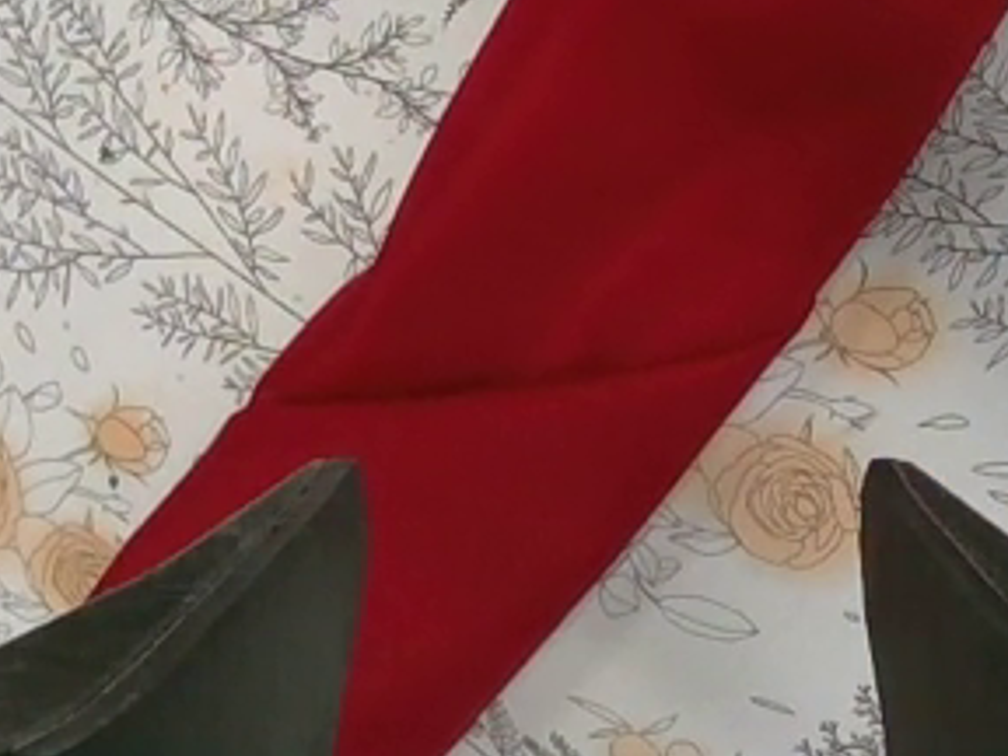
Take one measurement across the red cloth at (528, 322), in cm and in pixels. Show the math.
True size: about 7.0 cm
Opposite edges: (390, 231), (705, 440)
Size in the image = sqrt((705 - 390)^2 + (440 - 231)^2) = 378 px
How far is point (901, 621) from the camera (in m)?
0.129
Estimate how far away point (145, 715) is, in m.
0.082
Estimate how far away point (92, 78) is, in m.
0.302
